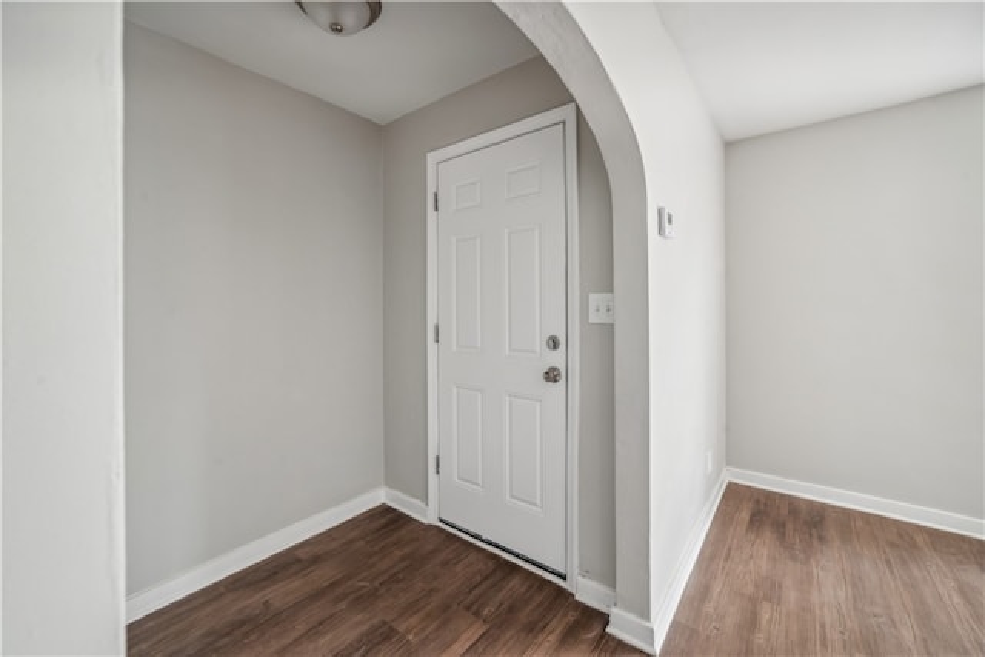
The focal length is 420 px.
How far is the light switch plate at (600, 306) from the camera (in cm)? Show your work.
Edge pixels: (600, 292), (600, 324)
True size ~ 12.9 cm
Apparent size = 324 - 292 = 32 px
Depth = focal length * true size / apparent size = 420 * 12.9 / 32 = 169.3 cm
